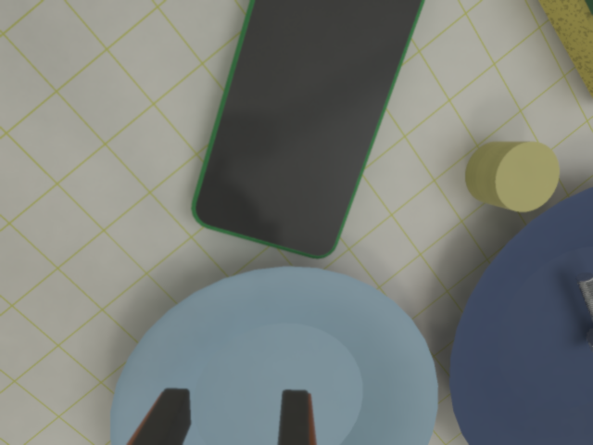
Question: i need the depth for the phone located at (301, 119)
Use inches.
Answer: about 6.4in

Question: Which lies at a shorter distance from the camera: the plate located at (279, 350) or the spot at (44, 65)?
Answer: the spot at (44, 65)

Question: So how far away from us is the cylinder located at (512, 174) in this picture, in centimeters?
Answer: about 16.6cm

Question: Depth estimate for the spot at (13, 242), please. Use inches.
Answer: about 6.4in

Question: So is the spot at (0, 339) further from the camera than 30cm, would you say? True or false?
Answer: false

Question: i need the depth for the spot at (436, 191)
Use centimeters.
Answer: about 18.7cm

